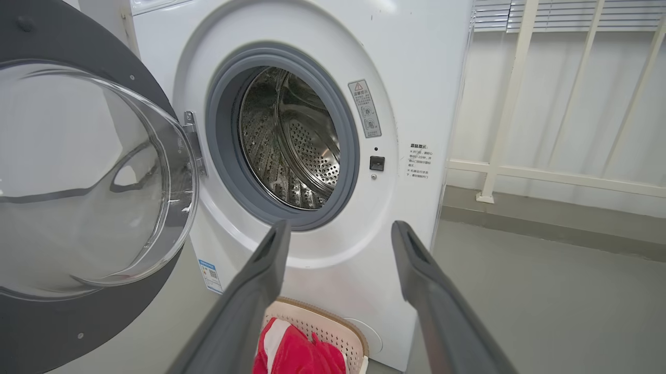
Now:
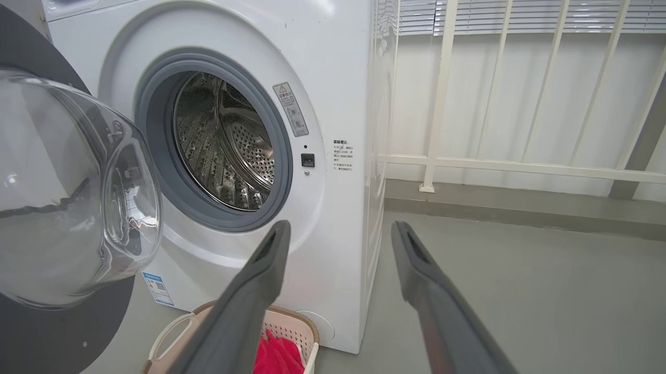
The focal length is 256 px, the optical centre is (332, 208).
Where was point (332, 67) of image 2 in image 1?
[420, 63]
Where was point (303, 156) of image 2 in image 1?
[372, 158]
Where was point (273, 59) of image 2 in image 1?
[352, 55]
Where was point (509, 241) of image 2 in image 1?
[579, 266]
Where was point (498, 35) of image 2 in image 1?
[585, 33]
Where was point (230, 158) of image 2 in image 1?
[285, 155]
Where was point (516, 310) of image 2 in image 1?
[587, 347]
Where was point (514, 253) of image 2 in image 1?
[586, 280]
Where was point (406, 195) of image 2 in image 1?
[462, 203]
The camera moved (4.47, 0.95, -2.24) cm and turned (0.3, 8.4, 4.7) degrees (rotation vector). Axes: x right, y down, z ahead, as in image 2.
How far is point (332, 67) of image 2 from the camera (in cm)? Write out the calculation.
Match in image 1: (420, 63)
Lens distortion: small
Corrected for the turn = (420, 63) rotated by (-0.3, -8.4, -4.7) degrees = (368, 65)
Shift in x = 368 - 332 = 36 px
Pixels from centre = 368 - 332 = 36 px
Depth = (focal length * move right - pixels from centre * move ahead) / shift = (256 * 4.47 - 36 * (-2.24)) / 36 = (1144.32 - (-80.64)) / 36 = 1224.96 / 36 = 34.0 cm
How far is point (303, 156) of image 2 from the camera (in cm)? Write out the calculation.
Match in image 1: (372, 158)
Lens distortion: small
Corrected for the turn = (372, 158) rotated by (-0.3, -8.4, -4.7) degrees = (330, 158)
Shift in x = 330 - 303 = 27 px
Pixels from centre = 330 - 332 = -2 px
Depth = (focal length * move right - pixels from centre * move ahead) / shift = (256 * 4.47 - (-2) * (-2.24)) / 27 = (1144.32 - 4.48) / 27 = 1139.84 / 27 = 42.2 cm
